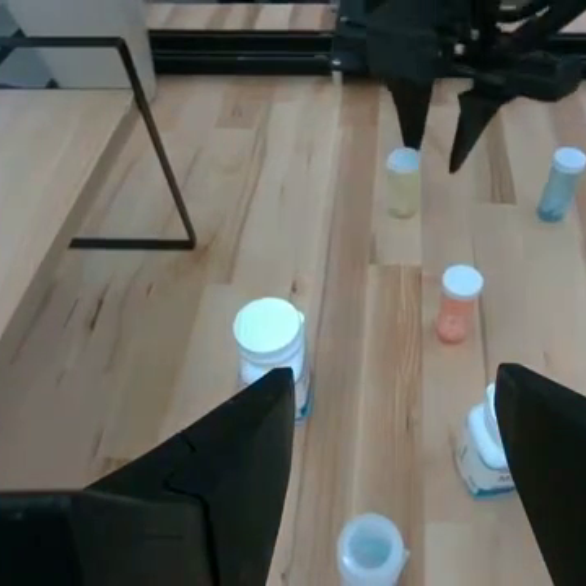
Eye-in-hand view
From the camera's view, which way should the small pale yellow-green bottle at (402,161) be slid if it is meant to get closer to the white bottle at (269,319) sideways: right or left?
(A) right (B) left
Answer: (B)
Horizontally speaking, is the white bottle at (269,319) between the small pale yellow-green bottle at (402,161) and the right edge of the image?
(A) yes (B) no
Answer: (B)
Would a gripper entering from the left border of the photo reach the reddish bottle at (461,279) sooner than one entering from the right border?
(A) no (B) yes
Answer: (A)
